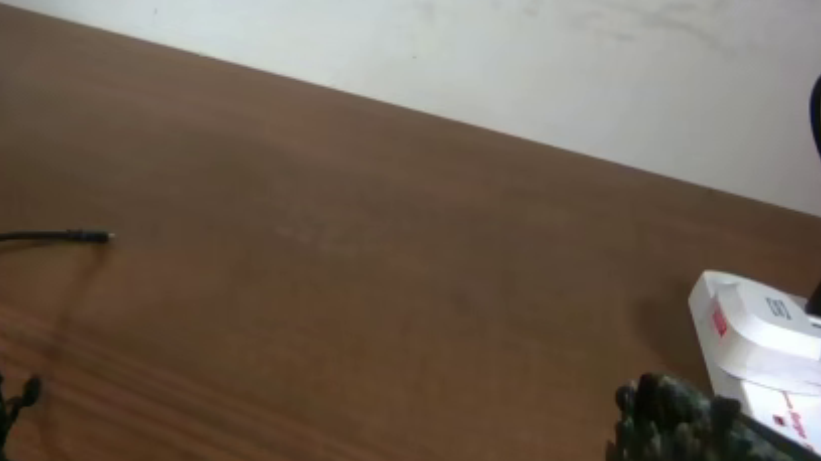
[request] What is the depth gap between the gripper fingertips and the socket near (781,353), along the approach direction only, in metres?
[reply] ~0.182 metres.
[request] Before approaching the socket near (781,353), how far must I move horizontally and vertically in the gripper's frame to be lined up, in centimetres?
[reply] Right by 22.7 centimetres, then down by 15.0 centimetres.
